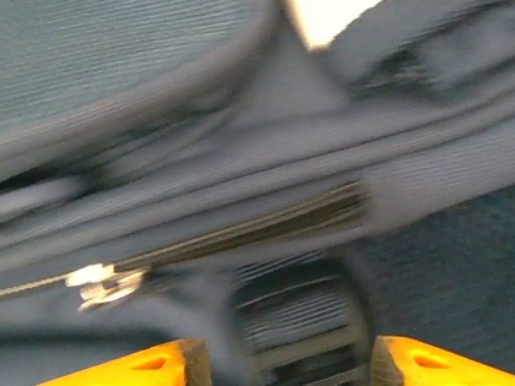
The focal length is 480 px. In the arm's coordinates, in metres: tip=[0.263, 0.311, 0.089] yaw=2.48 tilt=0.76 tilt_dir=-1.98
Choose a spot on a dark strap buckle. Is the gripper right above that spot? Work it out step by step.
Dark strap buckle: pixel (299, 341)
Spot straight below the gripper: (314, 352)
Offset right in the image ≈ -0.003 m
Offset up in the image ≈ 0.003 m
Image right, in the arm's axes = (cos(yaw), sin(yaw)) = (cos(2.48), sin(2.48)) = (-0.789, 0.614)
Image up, in the arm's axes = (-sin(yaw), cos(yaw)) = (-0.614, -0.789)
Move = offset right × image right + offset up × image up = -0.003 × (-0.789, 0.614) + 0.003 × (-0.614, -0.789) = (0.001, -0.004) m
Target = tip + move = (0.263, 0.311) + (0.001, -0.004) = (0.264, 0.307) m
Length of the move = √(0.001² + (-0.004)²) = 0.004 m
Lined up (within 0.02 m)? 0.004 < 0.02, so yes
